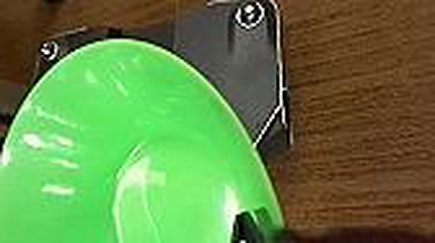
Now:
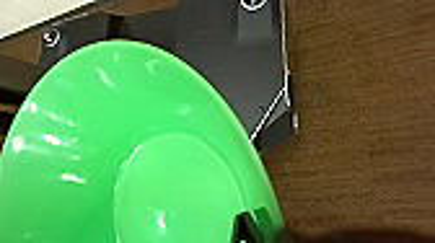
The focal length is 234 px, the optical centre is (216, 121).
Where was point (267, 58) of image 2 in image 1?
[263, 74]
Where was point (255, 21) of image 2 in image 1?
[250, 38]
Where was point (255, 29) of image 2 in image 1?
[251, 46]
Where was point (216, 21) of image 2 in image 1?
[212, 37]
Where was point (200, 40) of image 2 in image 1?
[196, 55]
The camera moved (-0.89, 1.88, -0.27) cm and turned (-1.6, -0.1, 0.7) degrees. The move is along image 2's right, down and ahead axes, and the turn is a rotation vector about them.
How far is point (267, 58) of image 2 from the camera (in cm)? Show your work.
Match in image 1: (263, 74)
Lens distortion: small
Without the rotation = (263, 74) rotated by (1.6, 0.1, -0.7) degrees = (263, 67)
Disparity in y = 67 - 58 = 9 px, too small to triangulate
Depth by eye ≈ 45.3 cm
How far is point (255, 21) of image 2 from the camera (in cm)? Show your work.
Match in image 1: (250, 38)
Lens distortion: small
Without the rotation = (250, 38) rotated by (1.6, 0.1, -0.7) degrees = (250, 30)
Disparity in y = 30 - 21 = 9 px, too small to triangulate
Depth by eye ≈ 47.3 cm
